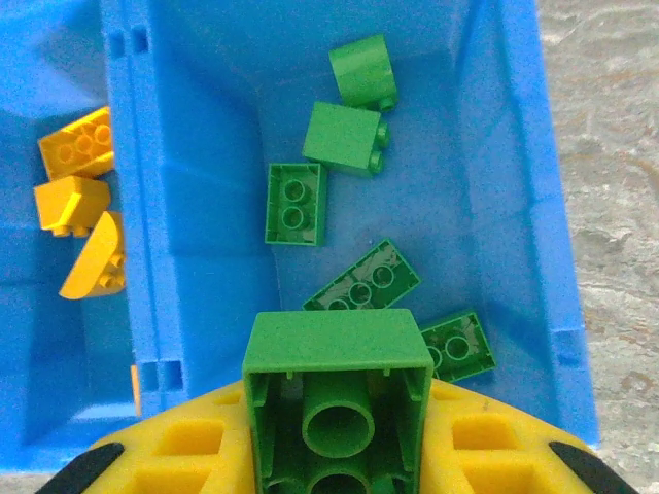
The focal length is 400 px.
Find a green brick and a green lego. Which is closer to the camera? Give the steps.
Green brick: at (296, 184), depth ~ 24.5 cm
Green lego: at (337, 400), depth ~ 7.3 cm
Compare the depths: 7.3 < 24.5
Answer: green lego
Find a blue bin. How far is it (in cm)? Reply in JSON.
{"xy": [211, 84], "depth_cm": 20.7}
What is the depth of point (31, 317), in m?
0.255
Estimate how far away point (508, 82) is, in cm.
13.7
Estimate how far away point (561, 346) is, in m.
0.127
